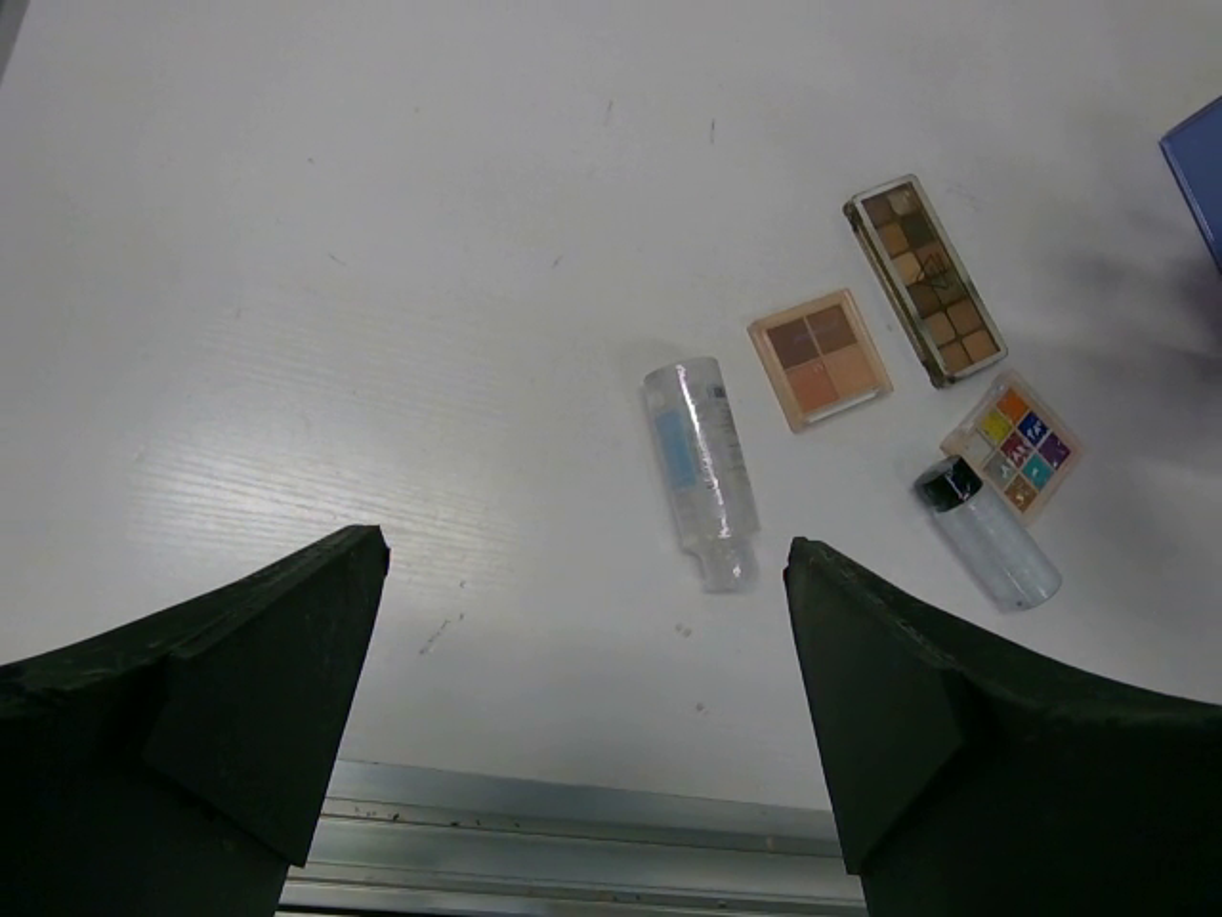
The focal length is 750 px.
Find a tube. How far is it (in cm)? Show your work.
Location: (705, 469)
Endpoints: (675, 364), (733, 588)
Size in pixels = √((733 − 675)² + (588 − 364)²) = 231 px
True size ≈ 12.5 cm
Depth = focal length × true size ÷ size in pixels = 750 × 12.5 ÷ 231 = 40.6 cm
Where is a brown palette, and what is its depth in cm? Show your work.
Location: (927, 281)
Endpoints: (876, 187), (973, 373)
Size in pixels = √((973 − 876)² + (373 − 187)²) = 210 px
True size ≈ 12.9 cm
Depth = focal length × true size ÷ size in pixels = 750 × 12.9 ÷ 210 = 46.1 cm
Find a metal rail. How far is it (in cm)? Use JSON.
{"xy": [573, 868], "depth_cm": 36.8}
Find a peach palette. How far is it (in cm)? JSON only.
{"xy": [821, 360], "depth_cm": 43.4}
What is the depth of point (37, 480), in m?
0.345
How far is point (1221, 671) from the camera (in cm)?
46.2
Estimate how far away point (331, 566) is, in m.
0.124
